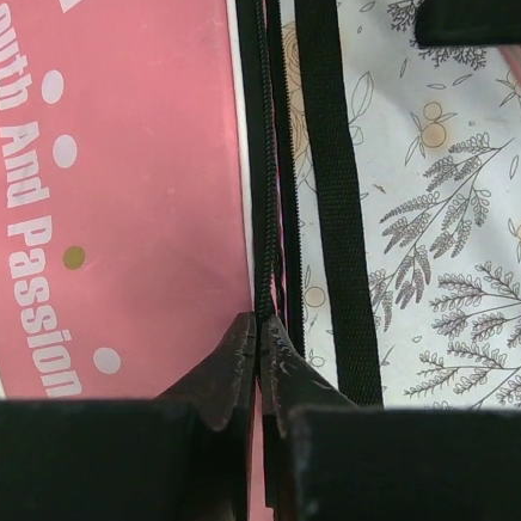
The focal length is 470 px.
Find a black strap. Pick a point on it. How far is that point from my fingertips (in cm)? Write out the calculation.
Where the fingertips would meet: at (257, 326), depth ≈ 14.9 cm
Black strap: at (359, 368), depth ≈ 20.3 cm
Ahead = object depth - fingertip depth = 20.3 - 14.9 = 5.4 cm
Right of the fingertips ≈ 4.4 cm
Down from the fingertips ≈ 2.5 cm
Straight-line distance = √(ahead² + right² + down²) = √(5.4² + 4.4² + 2.5²) = 7.4 cm
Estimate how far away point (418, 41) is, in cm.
15.7
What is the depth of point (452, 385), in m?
0.204
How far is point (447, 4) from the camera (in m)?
0.145
